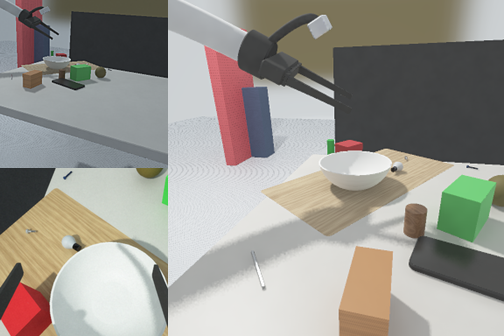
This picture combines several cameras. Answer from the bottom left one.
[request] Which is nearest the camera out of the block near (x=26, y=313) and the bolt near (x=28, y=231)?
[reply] block
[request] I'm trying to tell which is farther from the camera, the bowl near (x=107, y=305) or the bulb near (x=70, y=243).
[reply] bulb
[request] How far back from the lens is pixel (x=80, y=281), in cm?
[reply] 29.1
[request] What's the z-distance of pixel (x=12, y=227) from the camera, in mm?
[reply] 407
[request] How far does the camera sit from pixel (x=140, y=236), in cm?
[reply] 31.6
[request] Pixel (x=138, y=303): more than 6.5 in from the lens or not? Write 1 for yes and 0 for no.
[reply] 1
